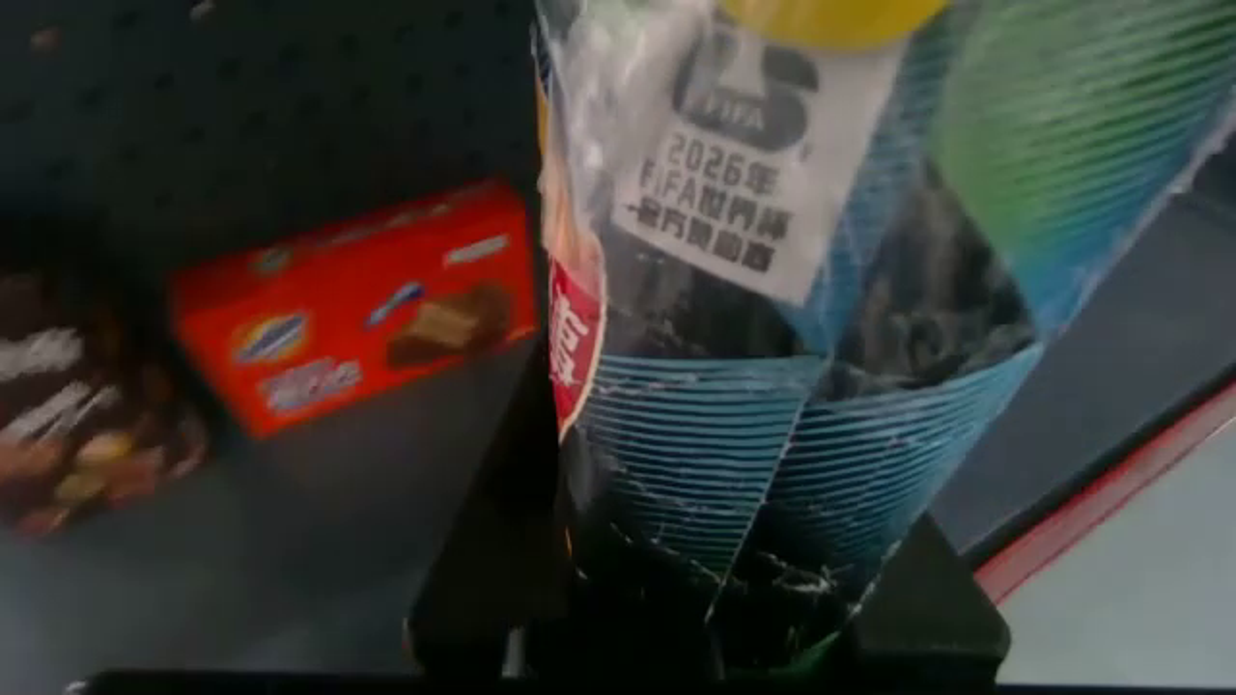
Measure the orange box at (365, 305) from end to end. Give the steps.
Physical size ~ 17.9 cm
Edge pixels: (197, 362), (530, 251)
Size in the image = sqrt((530 - 197)**2 + (362 - 251)**2) = 351 px
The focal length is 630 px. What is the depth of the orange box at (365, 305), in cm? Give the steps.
Distance = focal length * physical size / size in the image = 630 * 17.9 / 351 = 32.1 cm
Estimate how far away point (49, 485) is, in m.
0.293
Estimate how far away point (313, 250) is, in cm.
32.2
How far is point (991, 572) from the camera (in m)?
0.329
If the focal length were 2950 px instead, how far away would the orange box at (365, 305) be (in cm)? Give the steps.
Distance = focal length * physical size / size in the image = 2950 * 17.9 / 351 = 150.4 cm
